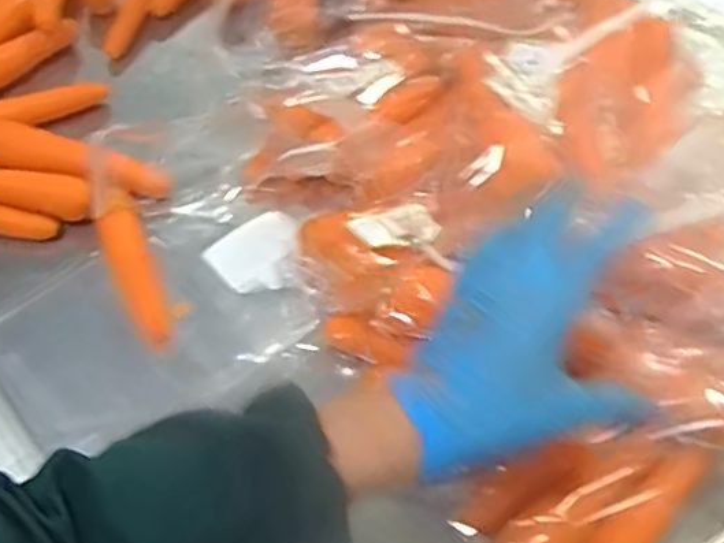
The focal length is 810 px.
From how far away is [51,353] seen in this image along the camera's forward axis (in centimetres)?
67.4

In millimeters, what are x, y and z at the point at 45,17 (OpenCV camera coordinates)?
(-327, -264, 821)

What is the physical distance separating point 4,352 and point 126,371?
10.9 centimetres

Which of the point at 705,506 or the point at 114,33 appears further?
the point at 114,33

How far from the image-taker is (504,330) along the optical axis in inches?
16.30

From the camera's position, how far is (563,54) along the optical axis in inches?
27.84

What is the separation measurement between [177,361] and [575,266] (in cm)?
37.8

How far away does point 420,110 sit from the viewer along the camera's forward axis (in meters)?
0.76

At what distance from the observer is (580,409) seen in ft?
1.33

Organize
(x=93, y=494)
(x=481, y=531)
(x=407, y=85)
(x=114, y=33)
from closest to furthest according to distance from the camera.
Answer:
(x=93, y=494) → (x=481, y=531) → (x=407, y=85) → (x=114, y=33)

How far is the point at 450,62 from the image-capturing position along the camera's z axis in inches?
29.85

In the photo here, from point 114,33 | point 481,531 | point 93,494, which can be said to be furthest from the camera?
point 114,33

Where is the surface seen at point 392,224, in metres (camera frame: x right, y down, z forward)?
(0.024, -0.039, 0.685)

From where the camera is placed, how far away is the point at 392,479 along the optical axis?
39.5cm

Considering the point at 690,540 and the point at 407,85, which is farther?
the point at 407,85

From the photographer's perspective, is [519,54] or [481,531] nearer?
[481,531]

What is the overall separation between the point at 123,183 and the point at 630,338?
432 mm

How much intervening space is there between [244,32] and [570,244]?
534 mm

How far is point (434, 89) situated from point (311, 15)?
0.540ft

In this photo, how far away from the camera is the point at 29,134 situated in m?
0.76

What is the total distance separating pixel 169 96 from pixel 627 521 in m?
0.59

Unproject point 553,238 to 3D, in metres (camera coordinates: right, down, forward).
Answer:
(0.097, -0.017, 0.426)

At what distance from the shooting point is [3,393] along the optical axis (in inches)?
25.98
